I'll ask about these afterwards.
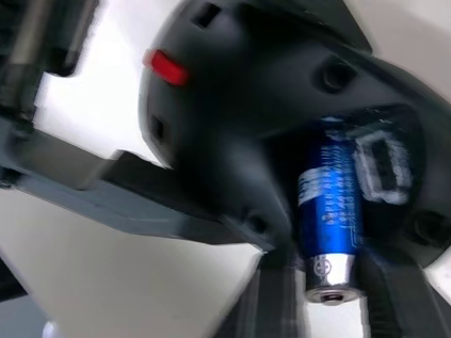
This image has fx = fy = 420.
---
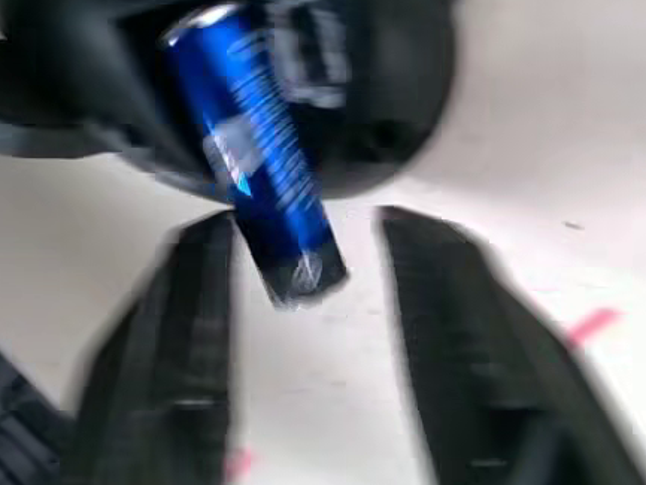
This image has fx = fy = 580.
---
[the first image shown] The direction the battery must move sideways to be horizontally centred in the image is left.
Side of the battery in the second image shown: left.
